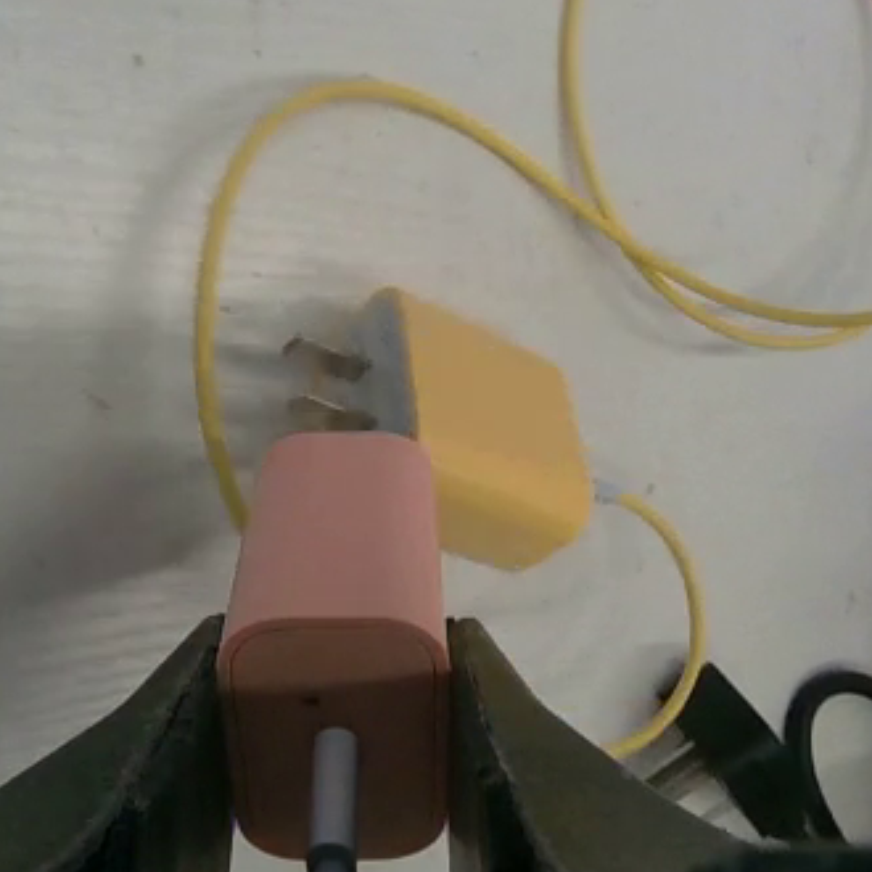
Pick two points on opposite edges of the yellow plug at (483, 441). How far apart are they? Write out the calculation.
Actual size ≈ 5.6 cm
Opposite edges: (356, 323), (580, 532)
Size in pixels = √((580 - 356)² + (532 - 323)²) = 306 px
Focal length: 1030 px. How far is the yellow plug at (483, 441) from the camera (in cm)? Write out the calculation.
Depth = focal length · actual size / size in pixels = 1030 · 5.6 / 306 = 18.8 cm
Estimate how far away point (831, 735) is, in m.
0.316
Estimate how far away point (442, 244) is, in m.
0.213
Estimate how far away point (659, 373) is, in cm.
25.4
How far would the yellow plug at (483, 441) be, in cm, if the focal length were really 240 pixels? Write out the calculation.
Depth = focal length · actual size / size in pixels = 240 · 5.6 / 306 = 4.4 cm
